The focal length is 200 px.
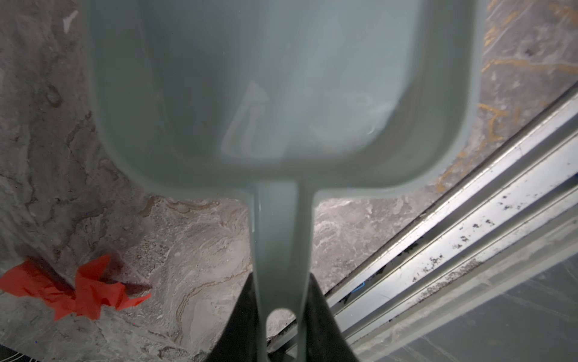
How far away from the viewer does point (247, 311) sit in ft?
0.217

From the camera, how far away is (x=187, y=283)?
0.201 metres

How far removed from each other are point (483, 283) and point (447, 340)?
70mm

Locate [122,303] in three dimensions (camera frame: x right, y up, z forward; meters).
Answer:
(-0.165, -0.128, 0.207)

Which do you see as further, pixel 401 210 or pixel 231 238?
pixel 231 238

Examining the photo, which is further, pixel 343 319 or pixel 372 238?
pixel 343 319

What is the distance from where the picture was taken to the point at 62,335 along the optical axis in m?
0.285

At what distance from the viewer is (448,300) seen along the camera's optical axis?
0.160 metres

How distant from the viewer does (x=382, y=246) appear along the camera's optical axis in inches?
6.14

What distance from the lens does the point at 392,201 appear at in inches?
5.40

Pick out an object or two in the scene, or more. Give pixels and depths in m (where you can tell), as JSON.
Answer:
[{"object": "aluminium rail", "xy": [469, 250], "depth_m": 0.145}, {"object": "pale blue dustpan", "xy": [281, 93]}]

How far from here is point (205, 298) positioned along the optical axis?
20.8cm

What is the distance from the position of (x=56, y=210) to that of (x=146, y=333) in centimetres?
17.5

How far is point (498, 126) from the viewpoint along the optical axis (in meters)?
0.111

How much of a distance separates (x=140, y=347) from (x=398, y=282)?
331 millimetres

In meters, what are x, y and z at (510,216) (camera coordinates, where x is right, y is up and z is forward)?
(0.145, -0.028, 0.130)

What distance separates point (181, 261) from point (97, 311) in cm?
9.0

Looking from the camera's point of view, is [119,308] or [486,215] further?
[119,308]
